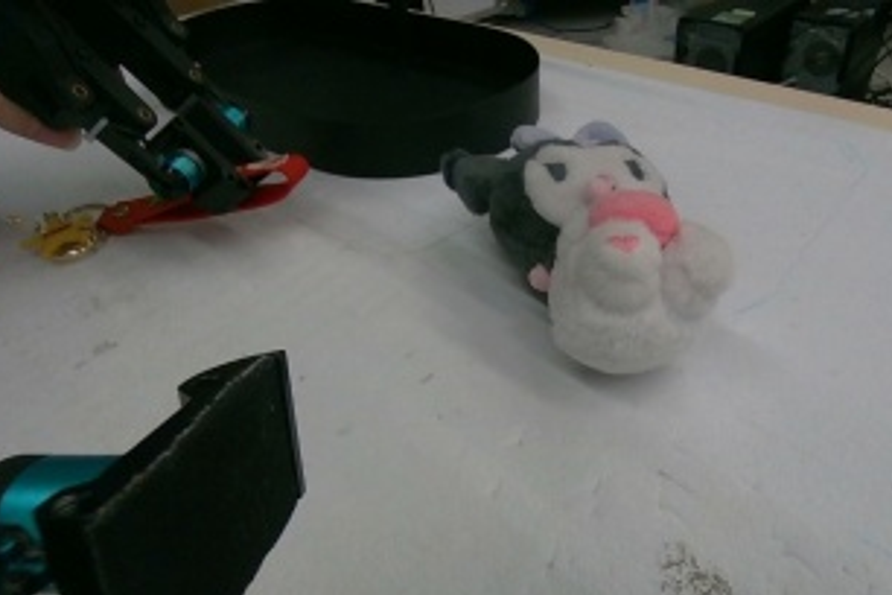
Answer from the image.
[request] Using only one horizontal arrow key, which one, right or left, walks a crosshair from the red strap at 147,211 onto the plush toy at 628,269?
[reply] Right.
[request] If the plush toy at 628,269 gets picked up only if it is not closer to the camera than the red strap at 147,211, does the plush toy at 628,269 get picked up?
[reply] No.
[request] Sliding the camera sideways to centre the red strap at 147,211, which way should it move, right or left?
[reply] Left.
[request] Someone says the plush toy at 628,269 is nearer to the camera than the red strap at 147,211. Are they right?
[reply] Yes.
